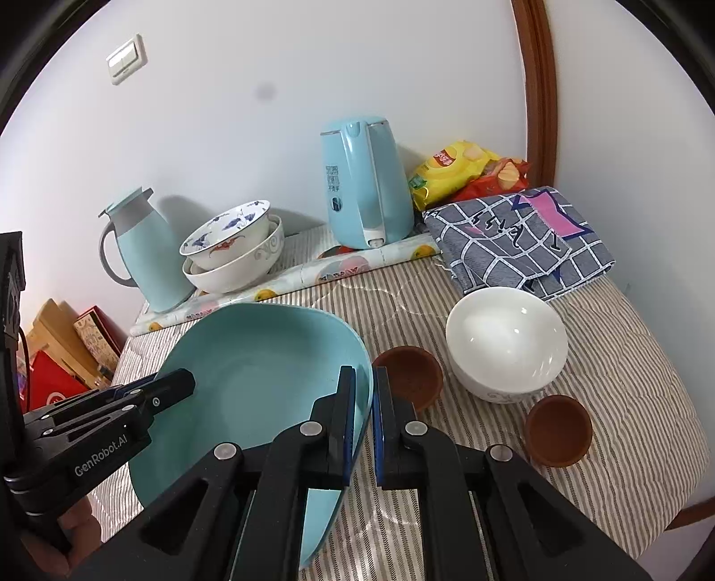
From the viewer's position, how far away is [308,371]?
0.15 meters

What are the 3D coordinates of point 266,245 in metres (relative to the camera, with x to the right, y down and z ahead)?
(-0.146, -0.089, 0.389)

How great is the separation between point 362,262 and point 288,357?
260mm

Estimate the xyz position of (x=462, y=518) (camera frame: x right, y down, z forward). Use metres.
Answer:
(0.022, 0.046, 0.043)

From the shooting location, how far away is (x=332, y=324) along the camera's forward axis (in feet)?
0.46

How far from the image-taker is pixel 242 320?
6.45 inches

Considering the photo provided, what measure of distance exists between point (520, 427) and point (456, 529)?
23.0cm

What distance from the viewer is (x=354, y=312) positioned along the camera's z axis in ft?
1.19

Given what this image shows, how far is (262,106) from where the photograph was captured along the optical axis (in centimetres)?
37.5

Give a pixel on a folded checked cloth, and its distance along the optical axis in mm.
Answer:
(519, 242), 340 mm

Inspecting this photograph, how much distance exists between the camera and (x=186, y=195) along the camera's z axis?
1.468 feet

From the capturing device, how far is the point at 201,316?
408mm

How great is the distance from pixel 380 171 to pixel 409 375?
280mm

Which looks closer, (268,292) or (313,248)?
(268,292)

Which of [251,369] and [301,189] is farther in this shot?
[301,189]

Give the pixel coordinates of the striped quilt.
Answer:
(626, 380)

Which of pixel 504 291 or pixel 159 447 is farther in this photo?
pixel 504 291

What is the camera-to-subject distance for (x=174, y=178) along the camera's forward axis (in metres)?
0.42

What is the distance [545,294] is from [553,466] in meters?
0.23

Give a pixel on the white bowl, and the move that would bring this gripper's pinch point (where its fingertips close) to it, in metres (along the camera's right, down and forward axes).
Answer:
(507,344), offset (0.150, 0.006, 0.129)
